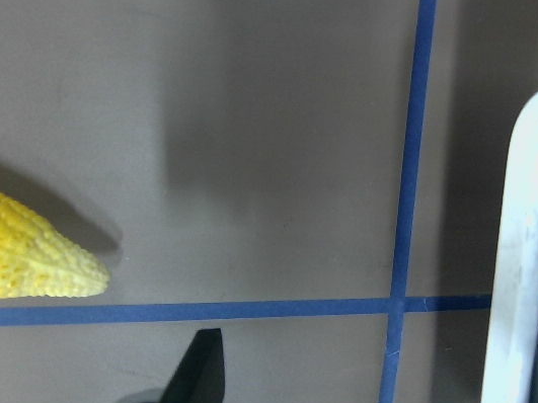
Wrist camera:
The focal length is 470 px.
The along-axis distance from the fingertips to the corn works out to 4.1 cm.
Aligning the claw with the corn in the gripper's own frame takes 13.5 cm left and 1.2 cm up.
